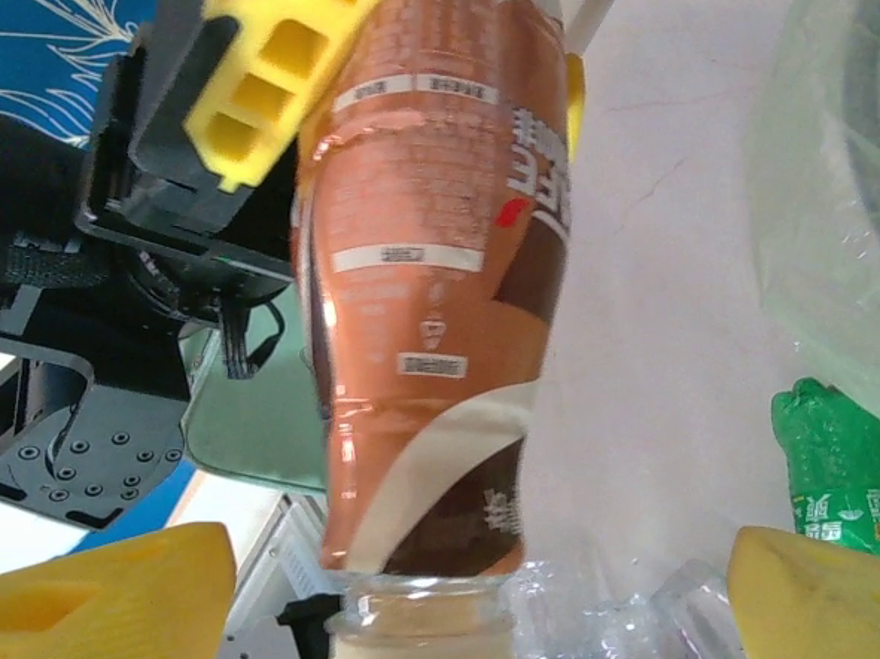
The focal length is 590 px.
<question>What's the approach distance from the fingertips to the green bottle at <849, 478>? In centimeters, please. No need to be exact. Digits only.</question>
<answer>18</answer>
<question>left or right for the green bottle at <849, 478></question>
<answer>right</answer>
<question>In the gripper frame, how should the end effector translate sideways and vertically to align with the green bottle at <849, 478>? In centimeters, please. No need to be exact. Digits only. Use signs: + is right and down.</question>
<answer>(20, 14)</answer>
